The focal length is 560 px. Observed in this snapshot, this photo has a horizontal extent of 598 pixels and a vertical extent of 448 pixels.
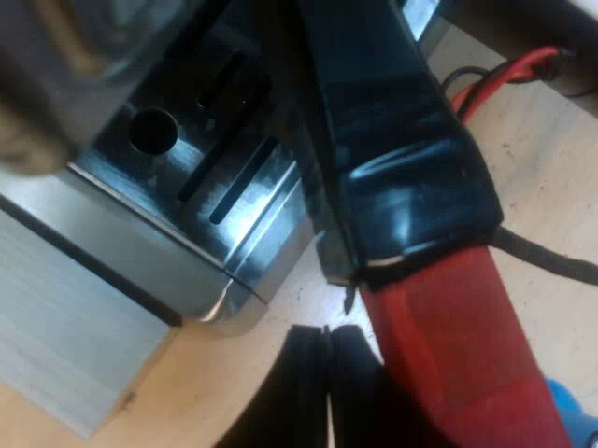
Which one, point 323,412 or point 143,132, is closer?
point 323,412

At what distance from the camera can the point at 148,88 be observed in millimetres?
227

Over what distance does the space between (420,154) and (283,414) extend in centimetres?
4.7

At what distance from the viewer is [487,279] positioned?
0.09 metres

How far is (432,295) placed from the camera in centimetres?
8.9

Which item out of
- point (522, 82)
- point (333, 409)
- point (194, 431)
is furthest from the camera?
point (522, 82)

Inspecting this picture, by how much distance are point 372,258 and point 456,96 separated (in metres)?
0.24

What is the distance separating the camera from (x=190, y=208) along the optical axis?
22.2 cm

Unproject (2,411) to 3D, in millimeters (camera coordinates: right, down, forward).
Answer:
(-135, 77, 253)

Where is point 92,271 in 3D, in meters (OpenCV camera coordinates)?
(-0.082, 0.013, 0.218)

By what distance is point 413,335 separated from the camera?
88mm

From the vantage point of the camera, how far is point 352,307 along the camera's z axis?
11.01 inches

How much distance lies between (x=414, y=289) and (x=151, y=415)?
0.682 feet

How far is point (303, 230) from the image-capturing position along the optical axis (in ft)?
0.77

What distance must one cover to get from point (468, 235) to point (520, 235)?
0.23 meters

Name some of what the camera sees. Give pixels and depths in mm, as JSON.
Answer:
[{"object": "dark glossy handle", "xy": [402, 159], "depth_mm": 94}, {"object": "brushed-metal espresso machine", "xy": [140, 271], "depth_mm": 218}]

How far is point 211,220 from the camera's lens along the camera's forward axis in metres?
0.22

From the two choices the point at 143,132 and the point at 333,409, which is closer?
the point at 333,409
